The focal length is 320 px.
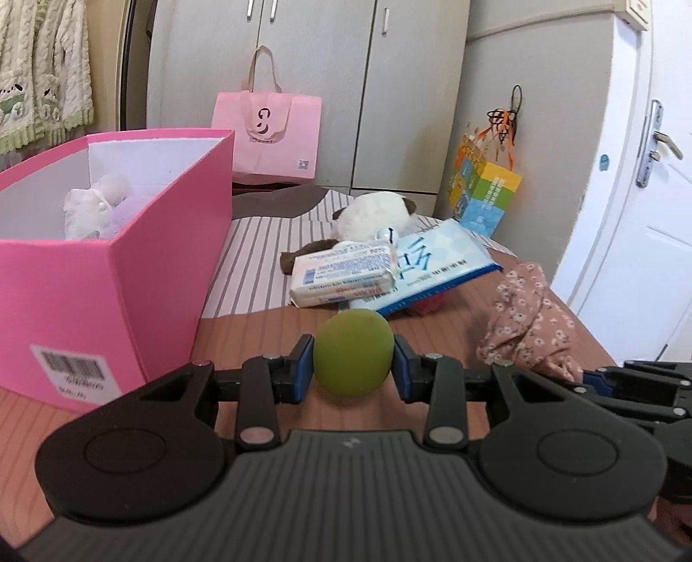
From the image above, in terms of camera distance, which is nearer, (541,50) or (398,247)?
(398,247)

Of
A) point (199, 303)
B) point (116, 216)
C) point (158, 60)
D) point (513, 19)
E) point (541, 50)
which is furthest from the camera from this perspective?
point (158, 60)

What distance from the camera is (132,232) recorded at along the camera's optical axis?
98 mm

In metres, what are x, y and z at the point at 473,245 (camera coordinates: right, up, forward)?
(0.099, 0.017, 0.244)

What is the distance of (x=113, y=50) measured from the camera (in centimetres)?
70.0

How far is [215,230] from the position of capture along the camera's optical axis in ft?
0.86

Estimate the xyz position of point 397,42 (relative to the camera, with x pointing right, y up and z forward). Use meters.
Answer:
(0.156, 0.730, 0.859)

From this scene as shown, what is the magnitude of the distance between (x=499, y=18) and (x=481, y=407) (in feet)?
3.68

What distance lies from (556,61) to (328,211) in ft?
2.22

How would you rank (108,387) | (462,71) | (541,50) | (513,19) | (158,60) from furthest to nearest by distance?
(462,71)
(158,60)
(513,19)
(541,50)
(108,387)

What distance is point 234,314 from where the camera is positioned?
0.23 metres

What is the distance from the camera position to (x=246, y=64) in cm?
80.2

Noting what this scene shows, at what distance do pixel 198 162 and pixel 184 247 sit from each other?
0.06 metres

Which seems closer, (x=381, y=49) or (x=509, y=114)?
(x=509, y=114)

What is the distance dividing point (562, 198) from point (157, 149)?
74.1 cm

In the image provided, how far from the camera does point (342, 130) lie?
98.2cm

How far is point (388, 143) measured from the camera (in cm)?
103.9

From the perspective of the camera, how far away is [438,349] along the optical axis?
0.750ft

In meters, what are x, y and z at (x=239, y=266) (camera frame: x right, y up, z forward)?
(-0.102, 0.001, 0.286)

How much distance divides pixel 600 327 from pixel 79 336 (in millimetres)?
1042

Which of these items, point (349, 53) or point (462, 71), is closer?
point (349, 53)

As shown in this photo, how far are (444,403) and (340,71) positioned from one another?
103.3cm

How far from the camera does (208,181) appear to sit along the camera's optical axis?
8.53 inches
